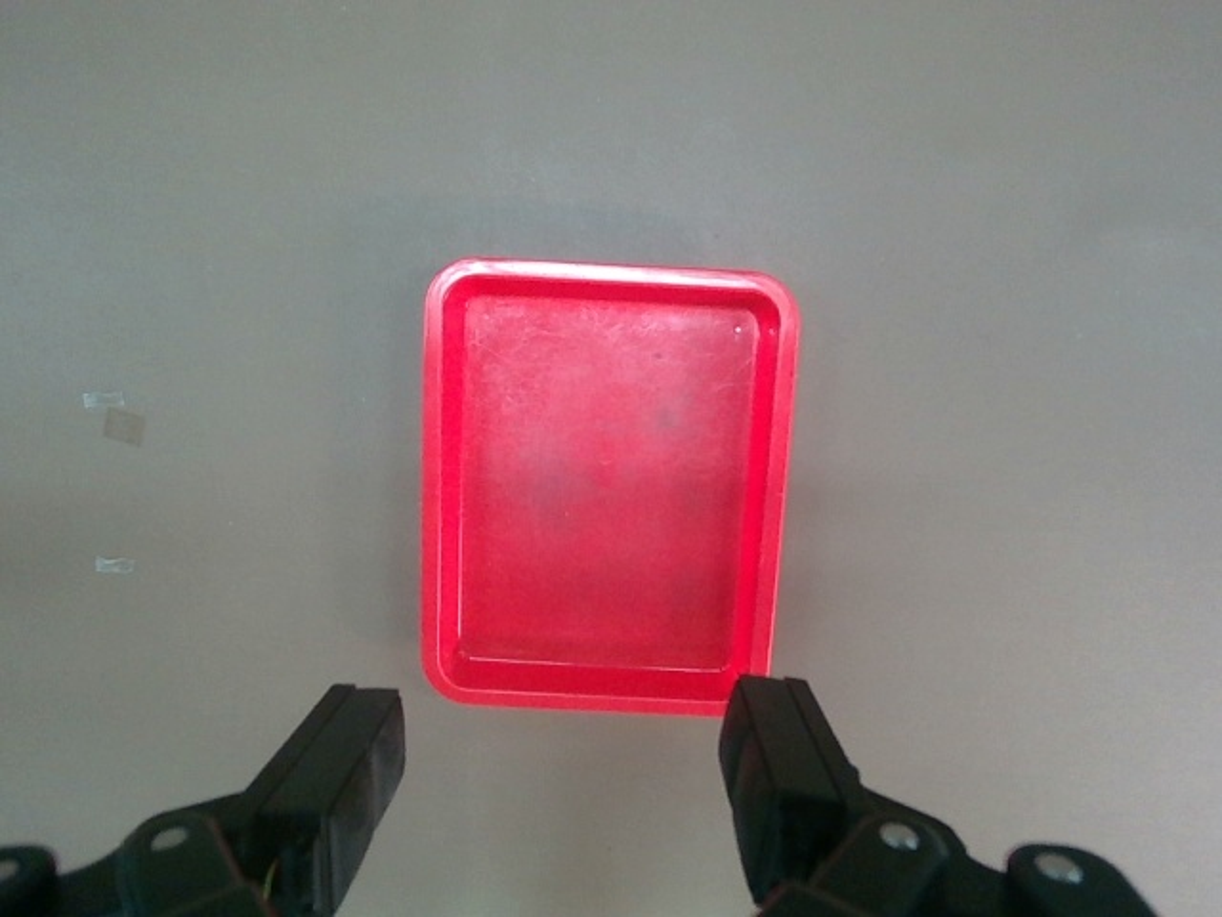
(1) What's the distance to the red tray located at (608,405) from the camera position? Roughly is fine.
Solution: 56 cm
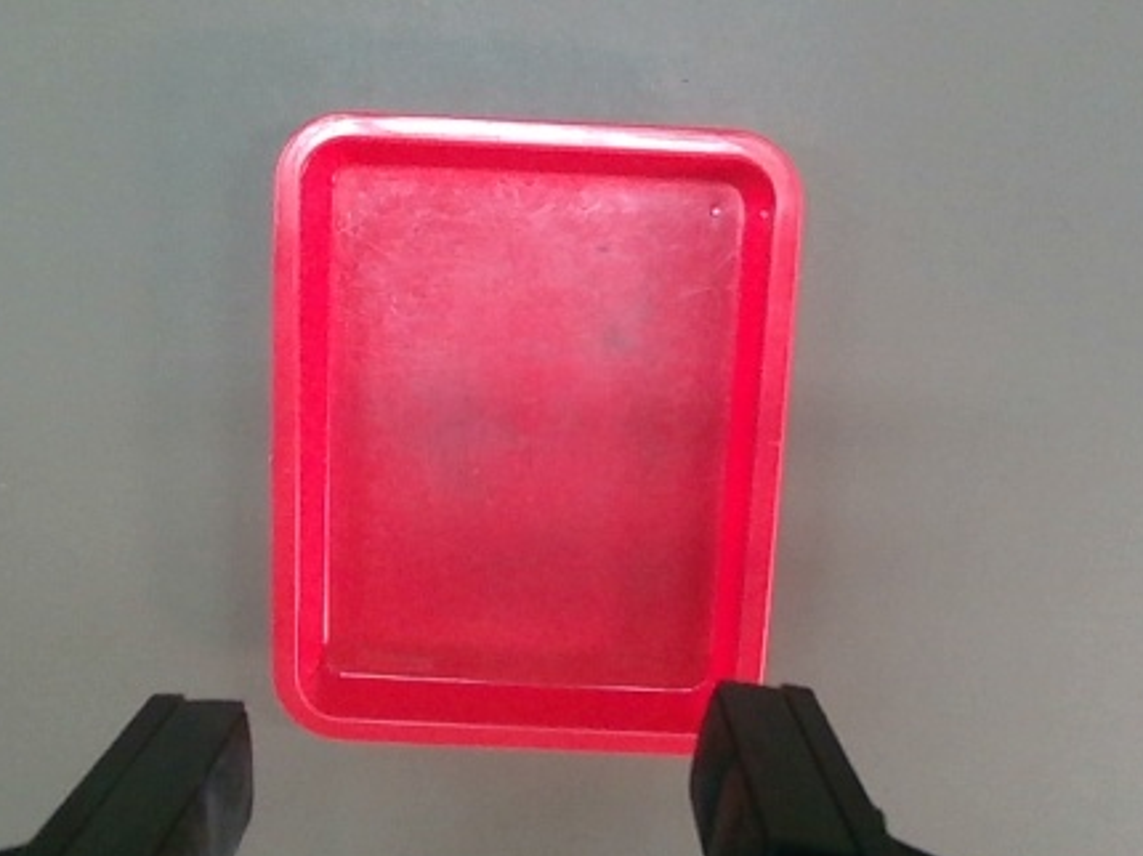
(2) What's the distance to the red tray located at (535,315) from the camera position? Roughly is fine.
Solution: 55 cm
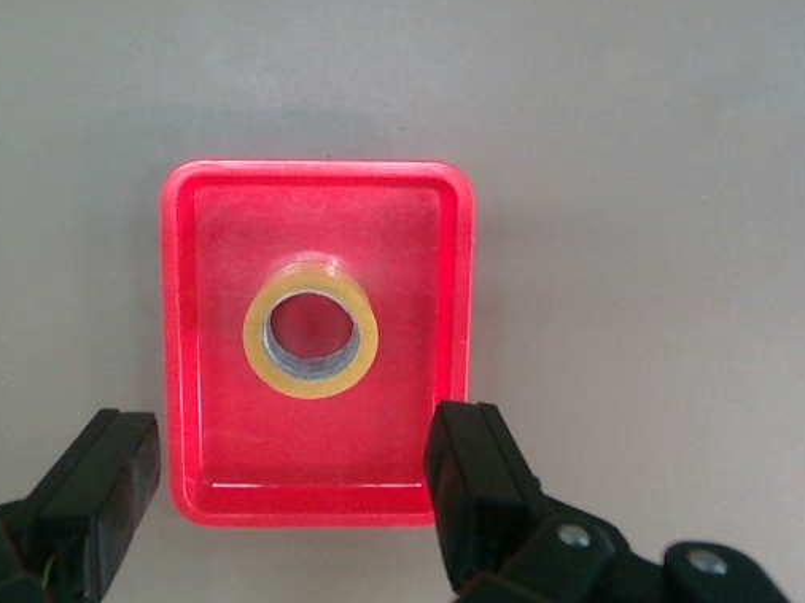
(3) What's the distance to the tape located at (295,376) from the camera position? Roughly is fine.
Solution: 52 cm
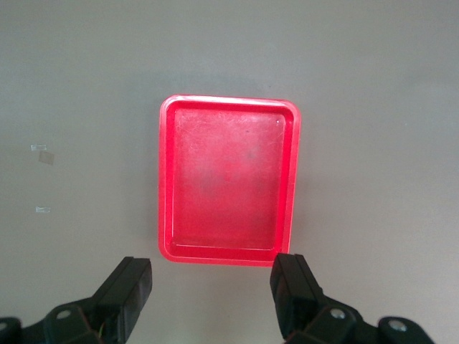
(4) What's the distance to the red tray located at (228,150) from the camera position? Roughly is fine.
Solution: 56 cm
